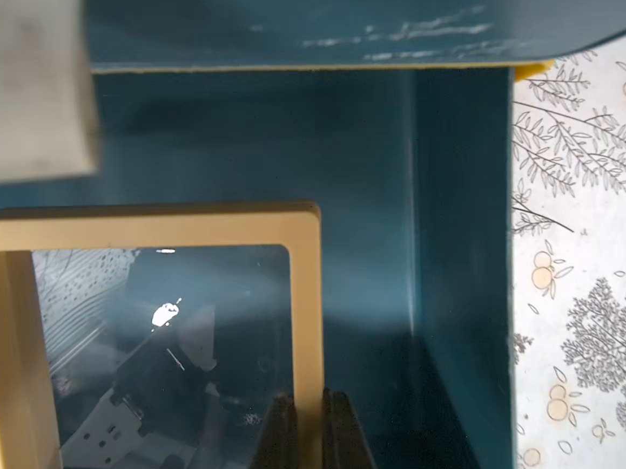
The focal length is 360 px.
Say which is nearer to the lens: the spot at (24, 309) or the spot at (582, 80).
spot at (24, 309)

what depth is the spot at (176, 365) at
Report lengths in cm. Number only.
15

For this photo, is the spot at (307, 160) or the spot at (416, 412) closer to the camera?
spot at (307, 160)

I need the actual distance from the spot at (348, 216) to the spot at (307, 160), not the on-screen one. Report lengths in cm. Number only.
3

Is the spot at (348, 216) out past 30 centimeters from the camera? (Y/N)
N.

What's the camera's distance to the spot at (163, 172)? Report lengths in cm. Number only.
14

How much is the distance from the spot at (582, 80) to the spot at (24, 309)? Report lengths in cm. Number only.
23

